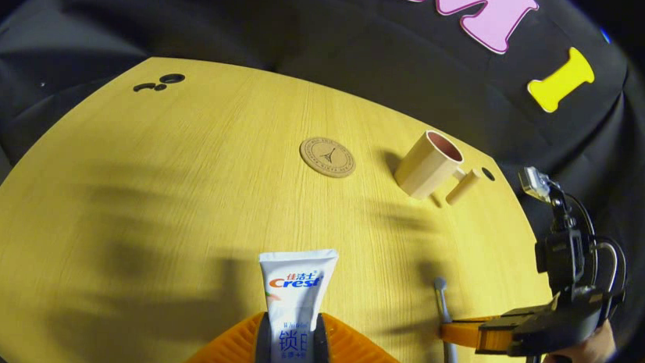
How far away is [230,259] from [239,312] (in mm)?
60

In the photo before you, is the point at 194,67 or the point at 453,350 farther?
the point at 194,67

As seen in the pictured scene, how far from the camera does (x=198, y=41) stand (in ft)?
1.402

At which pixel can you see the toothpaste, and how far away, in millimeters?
(297, 304), 120 millimeters

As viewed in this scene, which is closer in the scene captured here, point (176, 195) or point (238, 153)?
point (176, 195)

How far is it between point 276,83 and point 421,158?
0.354 metres

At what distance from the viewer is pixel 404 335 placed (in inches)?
8.72

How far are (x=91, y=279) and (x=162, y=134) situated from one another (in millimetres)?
235

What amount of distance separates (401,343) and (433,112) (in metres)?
0.606

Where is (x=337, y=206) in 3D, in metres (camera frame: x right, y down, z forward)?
(0.020, 0.037, 0.322)

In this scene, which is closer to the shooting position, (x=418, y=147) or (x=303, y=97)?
(x=418, y=147)

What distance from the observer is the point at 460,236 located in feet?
1.250

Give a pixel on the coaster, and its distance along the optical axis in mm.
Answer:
(327, 156), 383 mm

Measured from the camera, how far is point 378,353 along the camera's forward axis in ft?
0.284

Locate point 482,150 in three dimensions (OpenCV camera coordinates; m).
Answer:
(0.537, -0.133, 0.713)

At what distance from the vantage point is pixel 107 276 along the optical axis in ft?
0.491

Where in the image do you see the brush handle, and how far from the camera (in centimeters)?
(442, 304), 26.6 centimeters

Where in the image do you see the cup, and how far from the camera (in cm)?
(431, 164), 34.9 cm

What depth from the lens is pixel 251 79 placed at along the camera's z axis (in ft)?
1.598

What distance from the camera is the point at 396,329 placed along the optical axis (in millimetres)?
224

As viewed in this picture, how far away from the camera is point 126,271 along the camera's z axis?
0.163m
